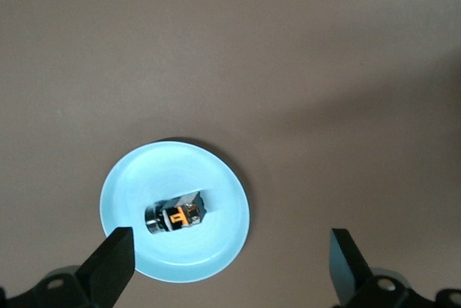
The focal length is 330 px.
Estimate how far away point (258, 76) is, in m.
0.39
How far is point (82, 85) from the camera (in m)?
0.40
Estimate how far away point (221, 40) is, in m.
0.38
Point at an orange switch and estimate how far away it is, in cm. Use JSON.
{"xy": [178, 214], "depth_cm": 38.6}
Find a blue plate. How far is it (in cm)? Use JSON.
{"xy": [225, 243], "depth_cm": 41.9}
